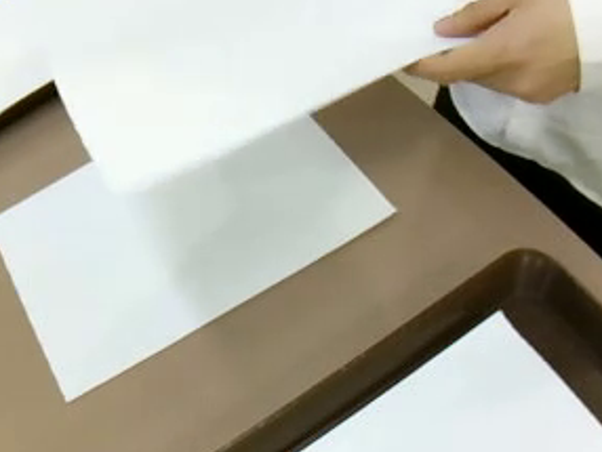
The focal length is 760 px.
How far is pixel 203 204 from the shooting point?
2.060ft

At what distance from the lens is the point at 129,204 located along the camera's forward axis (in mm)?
637

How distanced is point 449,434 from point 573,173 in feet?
1.03

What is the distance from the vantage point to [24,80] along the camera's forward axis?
74.6 centimetres

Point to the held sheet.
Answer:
(217, 30)

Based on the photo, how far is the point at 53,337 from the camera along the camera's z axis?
0.57 m

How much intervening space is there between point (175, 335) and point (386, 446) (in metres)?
0.18

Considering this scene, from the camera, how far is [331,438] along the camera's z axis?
493 millimetres

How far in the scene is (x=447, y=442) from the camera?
48.3 cm

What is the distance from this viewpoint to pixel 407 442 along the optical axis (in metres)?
0.48

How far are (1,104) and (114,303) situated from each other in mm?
287

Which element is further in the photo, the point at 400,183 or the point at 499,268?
the point at 400,183

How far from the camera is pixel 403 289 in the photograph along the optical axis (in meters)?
0.56

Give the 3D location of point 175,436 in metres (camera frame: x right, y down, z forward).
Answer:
(-0.087, 0.147, 0.513)

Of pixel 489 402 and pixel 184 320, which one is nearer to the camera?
pixel 489 402

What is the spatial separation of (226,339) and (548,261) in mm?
241

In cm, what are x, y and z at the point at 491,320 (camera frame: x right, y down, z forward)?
(13.6, 6.5, 52.8)

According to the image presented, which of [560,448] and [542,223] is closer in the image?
[560,448]
